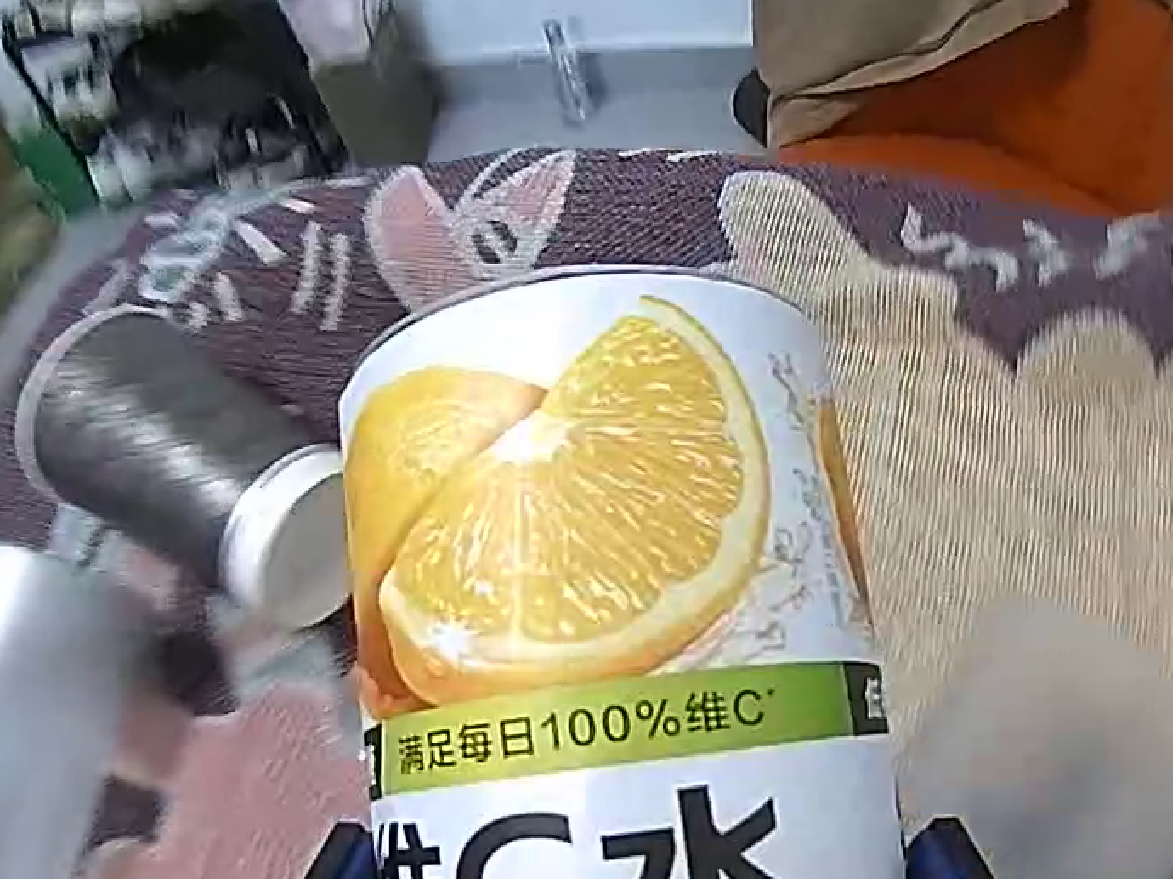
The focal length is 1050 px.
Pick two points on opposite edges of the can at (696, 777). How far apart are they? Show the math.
Physical size ≈ 5.6 cm
Opposite edges: (372, 817), (890, 754)
Size in the image = √((890 - 372)² + (817 - 754)²) = 522 px
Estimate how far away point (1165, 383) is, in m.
0.327
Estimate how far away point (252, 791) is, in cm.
33.5
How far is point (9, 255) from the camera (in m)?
2.018
